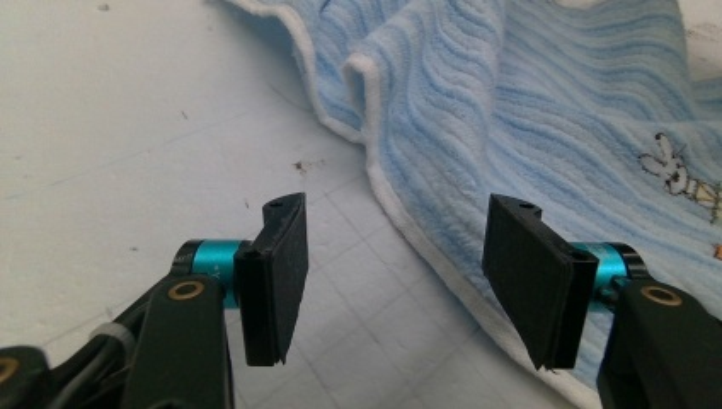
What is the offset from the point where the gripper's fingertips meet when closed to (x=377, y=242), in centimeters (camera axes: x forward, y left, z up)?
(2.2, 0.4, -0.6)

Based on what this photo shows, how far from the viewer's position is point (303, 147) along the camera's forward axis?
159mm

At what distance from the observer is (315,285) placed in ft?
0.401

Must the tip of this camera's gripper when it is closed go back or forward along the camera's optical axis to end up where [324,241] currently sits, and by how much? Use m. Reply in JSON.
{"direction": "forward", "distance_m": 0.019}

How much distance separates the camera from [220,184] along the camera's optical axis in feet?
0.464

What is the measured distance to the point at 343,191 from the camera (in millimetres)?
147

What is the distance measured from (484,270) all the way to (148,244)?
107 millimetres

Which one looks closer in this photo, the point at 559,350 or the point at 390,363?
the point at 559,350

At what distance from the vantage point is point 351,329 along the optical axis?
0.378 feet

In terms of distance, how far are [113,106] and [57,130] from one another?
0.023 m

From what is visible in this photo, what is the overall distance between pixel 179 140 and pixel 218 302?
0.361ft

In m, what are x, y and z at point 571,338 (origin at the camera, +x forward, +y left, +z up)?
(0.071, -0.041, -0.026)

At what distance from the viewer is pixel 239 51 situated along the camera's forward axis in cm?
19.4

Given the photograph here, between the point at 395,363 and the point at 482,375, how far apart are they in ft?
0.089

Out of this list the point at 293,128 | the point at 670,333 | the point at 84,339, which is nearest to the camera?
the point at 670,333

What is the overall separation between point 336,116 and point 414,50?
0.141 feet

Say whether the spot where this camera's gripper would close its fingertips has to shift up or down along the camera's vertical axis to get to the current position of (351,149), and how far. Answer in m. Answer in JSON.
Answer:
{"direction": "up", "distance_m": 0.032}

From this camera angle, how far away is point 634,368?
0.062m

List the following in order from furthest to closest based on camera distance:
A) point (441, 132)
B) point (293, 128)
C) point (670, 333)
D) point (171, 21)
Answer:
1. point (171, 21)
2. point (293, 128)
3. point (441, 132)
4. point (670, 333)

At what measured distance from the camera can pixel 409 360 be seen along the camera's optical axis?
4.41 inches

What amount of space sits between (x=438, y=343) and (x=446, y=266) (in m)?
0.026

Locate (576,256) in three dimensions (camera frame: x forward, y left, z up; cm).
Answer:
(7.1, -4.1, -1.0)

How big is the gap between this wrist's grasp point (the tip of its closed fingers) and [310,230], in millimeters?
35

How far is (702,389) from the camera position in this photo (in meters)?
0.048

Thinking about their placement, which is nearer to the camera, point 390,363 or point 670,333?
point 670,333

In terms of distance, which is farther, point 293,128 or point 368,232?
point 293,128

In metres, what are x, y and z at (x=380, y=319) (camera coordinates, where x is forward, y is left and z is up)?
(0.118, -0.006, -0.037)
